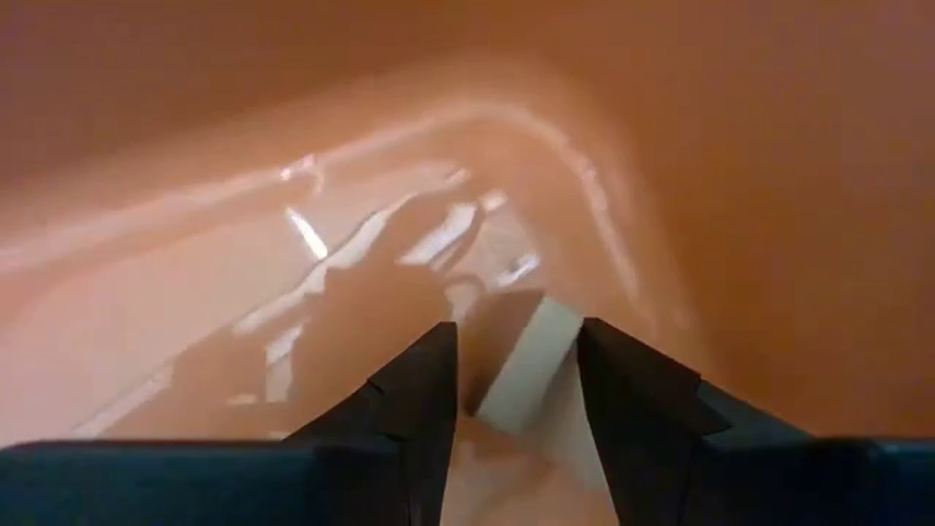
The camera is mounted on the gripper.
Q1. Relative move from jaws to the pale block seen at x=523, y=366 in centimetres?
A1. Right by 0.2 cm, down by 0.2 cm, back by 0.4 cm

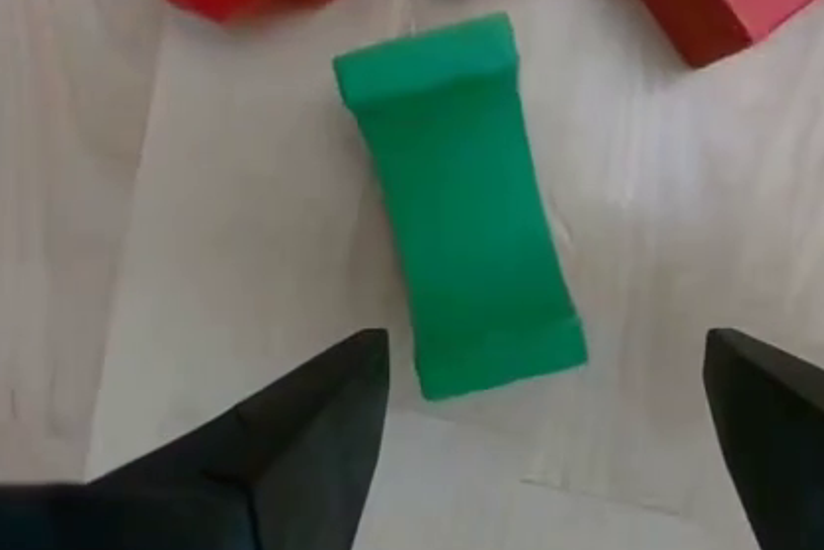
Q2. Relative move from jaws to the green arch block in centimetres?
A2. Left by 1.6 cm, up by 2.2 cm, forward by 1.5 cm

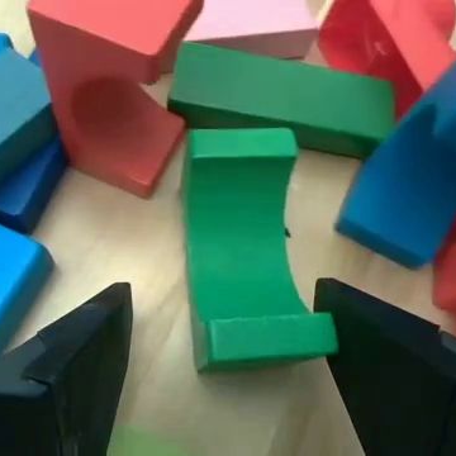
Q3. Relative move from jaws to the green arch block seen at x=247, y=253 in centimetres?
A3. Right by 0.9 cm, up by 1.0 cm, forward by 1.0 cm

